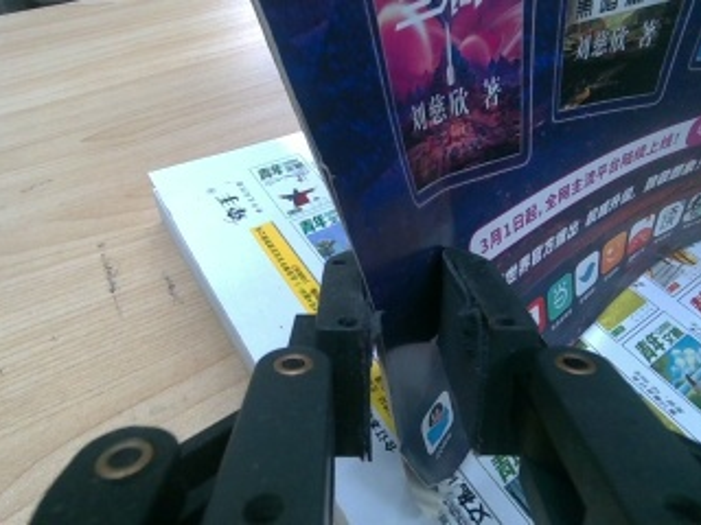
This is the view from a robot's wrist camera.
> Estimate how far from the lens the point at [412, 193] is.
around 8.7 centimeters
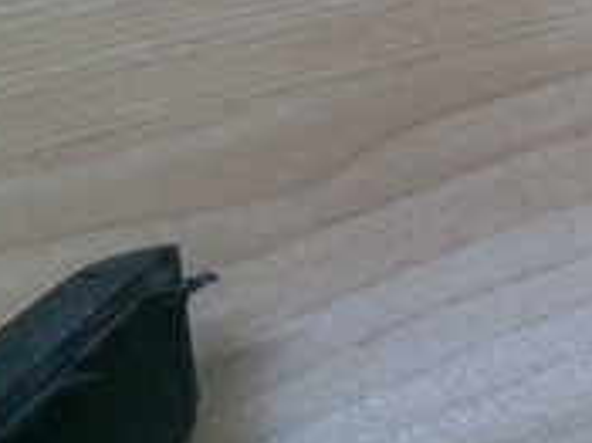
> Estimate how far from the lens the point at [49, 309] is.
around 7.8 centimeters
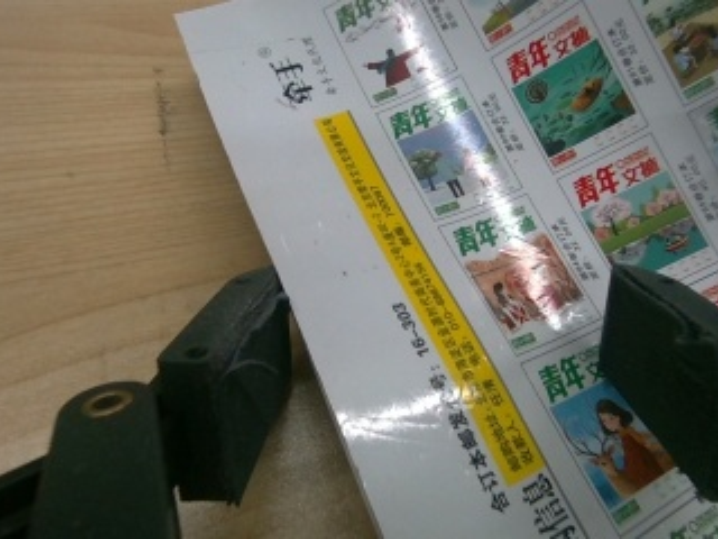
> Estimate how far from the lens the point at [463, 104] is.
around 13.3 centimeters
